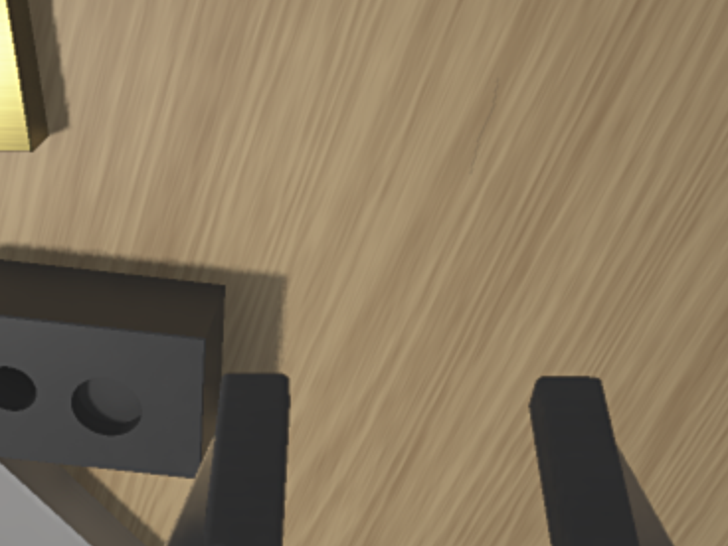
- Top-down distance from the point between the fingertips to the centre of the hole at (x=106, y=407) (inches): 5
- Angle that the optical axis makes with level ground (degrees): 61
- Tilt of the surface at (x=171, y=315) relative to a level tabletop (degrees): 90
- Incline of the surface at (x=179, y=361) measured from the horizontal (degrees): 0
